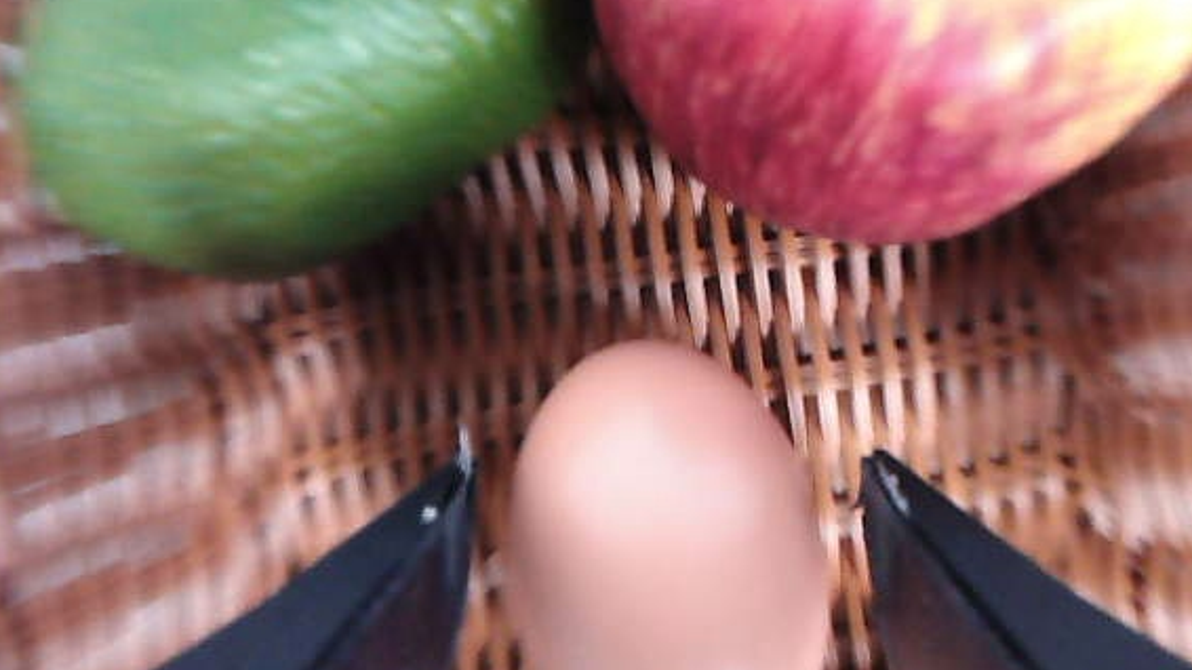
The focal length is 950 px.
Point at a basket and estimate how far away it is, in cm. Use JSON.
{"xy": [1100, 365], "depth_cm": 14.4}
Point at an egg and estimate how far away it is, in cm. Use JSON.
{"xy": [668, 601], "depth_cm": 11.7}
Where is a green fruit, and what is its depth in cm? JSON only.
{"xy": [331, 11], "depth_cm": 10.6}
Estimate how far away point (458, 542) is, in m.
0.110
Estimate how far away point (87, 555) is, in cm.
13.2
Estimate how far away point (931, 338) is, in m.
0.155
